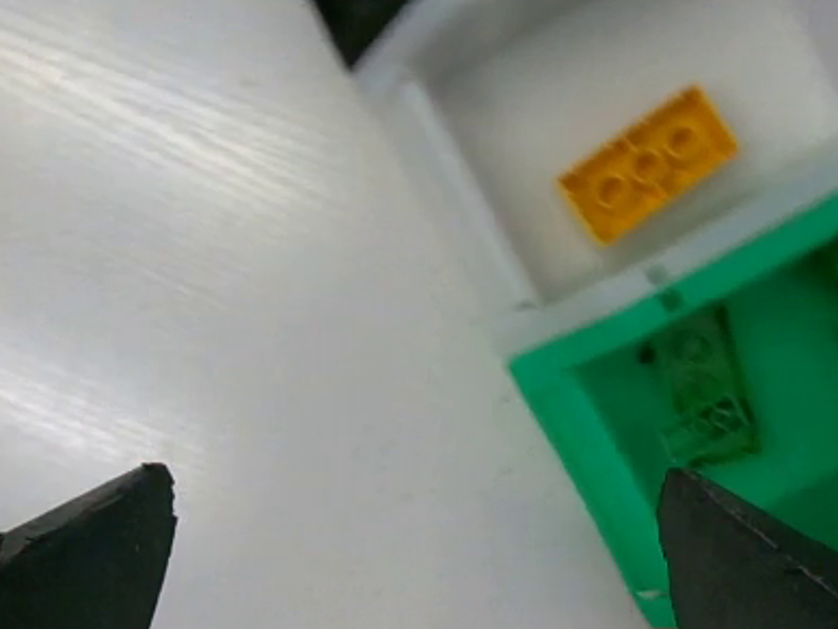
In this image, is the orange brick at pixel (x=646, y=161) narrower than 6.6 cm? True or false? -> True
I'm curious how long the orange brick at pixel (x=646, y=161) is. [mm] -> Around 63 mm
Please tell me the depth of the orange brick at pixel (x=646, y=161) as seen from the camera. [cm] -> Around 32.3 cm
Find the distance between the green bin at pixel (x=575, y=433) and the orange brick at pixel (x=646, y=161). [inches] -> Around 4.2 in
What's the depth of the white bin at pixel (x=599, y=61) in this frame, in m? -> Around 0.337 m
